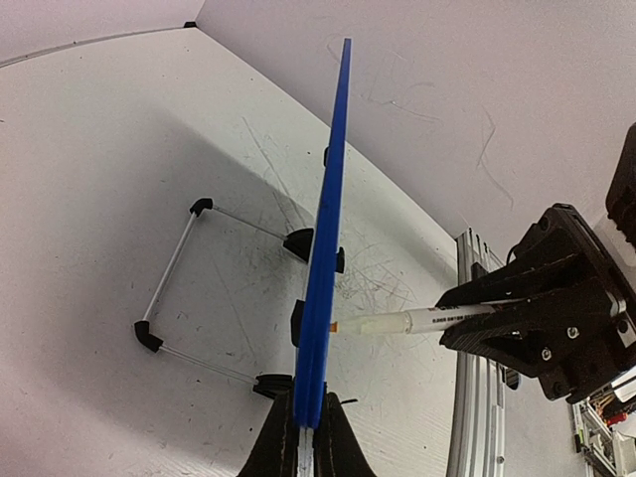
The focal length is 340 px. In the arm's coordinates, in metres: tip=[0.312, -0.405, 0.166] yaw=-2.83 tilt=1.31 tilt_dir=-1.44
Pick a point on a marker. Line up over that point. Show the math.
Marker: pixel (424, 320)
Going straight down, the gripper lands at: (182, 450)
Error right in the picture ≈ 0.041 m
Error up in the picture ≈ 0.034 m
Picture right, in the arm's axes = (cos(yaw), sin(yaw)) = (cos(-2.83), sin(-2.83)) = (-0.952, -0.307)
Picture up, in the arm's axes = (-sin(yaw), cos(yaw)) = (0.307, -0.952)
Move = error right * picture right + error up * picture up = 0.041 * (-0.952, -0.307) + 0.034 * (0.307, -0.952) = (-0.029, -0.045) m
Goal = tip + move = (0.312, -0.405) + (-0.029, -0.045) = (0.283, -0.450) m
Length of the move = sqrt((-0.029)^2 + (-0.045)^2) = 0.054 m
Already lined up (within 0.02 m)? 0.054 >= 0.02, so no
